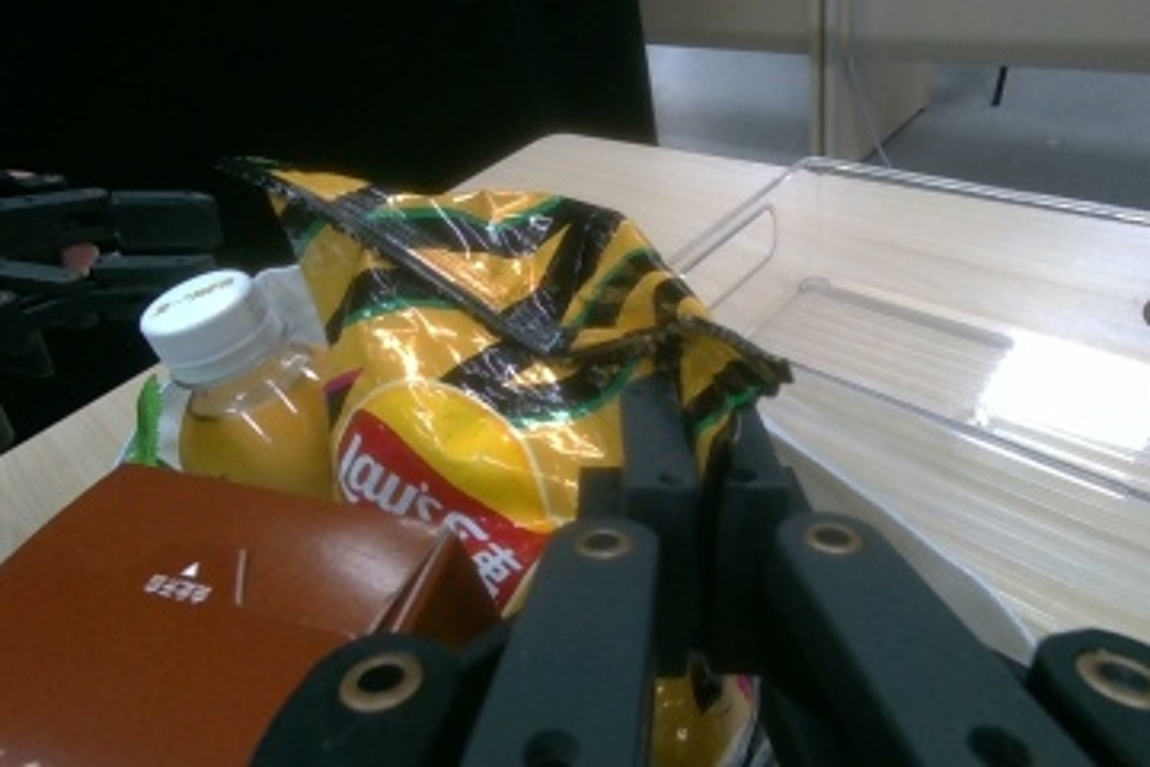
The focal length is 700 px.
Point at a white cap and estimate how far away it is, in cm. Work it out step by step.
Position in the image: (209, 324)
Endpoints: (161, 361), (259, 295)
Apparent span = √((259 - 161)² + (361 - 295)²) = 118 px
Physical span ≈ 2.9 cm
Distance from the camera = focal length × physical span / apparent span = 700 × 2.9 / 118 = 17.2 cm
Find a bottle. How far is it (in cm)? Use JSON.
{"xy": [257, 417], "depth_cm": 18.4}
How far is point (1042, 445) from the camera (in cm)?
29.7
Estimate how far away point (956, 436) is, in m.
0.31
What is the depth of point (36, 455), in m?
0.43
